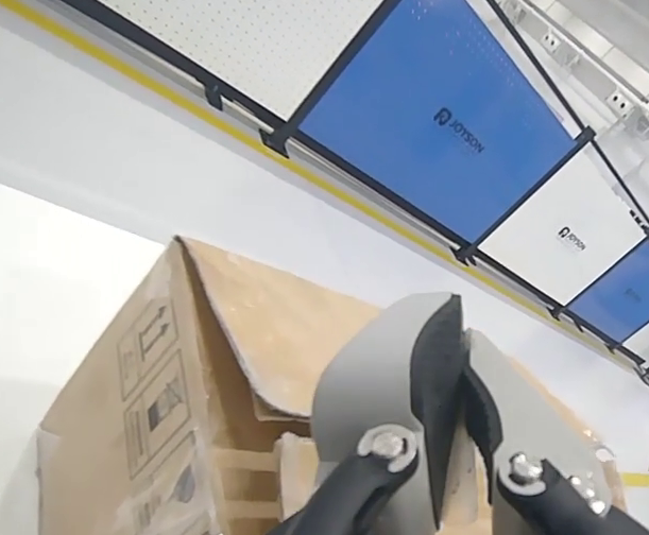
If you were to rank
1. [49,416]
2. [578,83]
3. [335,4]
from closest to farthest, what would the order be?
[49,416], [335,4], [578,83]

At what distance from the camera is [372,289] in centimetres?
219.8

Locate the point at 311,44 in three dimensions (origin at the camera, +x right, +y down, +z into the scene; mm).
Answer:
(-44, -914, 2270)

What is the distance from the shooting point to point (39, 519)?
28.7 centimetres

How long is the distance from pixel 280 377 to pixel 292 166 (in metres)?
2.381

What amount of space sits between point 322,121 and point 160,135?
813 mm

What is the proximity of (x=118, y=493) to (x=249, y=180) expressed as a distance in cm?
197.3

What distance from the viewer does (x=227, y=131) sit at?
7.595 feet

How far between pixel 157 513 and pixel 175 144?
190.9 cm

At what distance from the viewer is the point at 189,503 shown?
0.594 feet

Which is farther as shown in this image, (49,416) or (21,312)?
(21,312)

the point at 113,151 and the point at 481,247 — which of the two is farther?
the point at 481,247

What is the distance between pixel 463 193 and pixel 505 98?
59.4cm

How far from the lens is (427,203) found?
2.982 m

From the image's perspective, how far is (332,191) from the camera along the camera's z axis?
104.19 inches

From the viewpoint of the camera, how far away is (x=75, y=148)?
162.7 cm

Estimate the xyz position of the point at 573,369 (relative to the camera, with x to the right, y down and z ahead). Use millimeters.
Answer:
(1805, 736, 3422)

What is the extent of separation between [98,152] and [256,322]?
1602 millimetres

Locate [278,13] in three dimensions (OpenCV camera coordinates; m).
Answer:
(-0.166, -0.978, 2.172)

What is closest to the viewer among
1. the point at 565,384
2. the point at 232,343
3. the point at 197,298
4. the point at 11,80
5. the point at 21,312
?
the point at 232,343

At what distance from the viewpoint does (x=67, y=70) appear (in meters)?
1.864

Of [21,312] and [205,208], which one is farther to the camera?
[205,208]

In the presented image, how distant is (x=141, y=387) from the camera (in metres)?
0.235
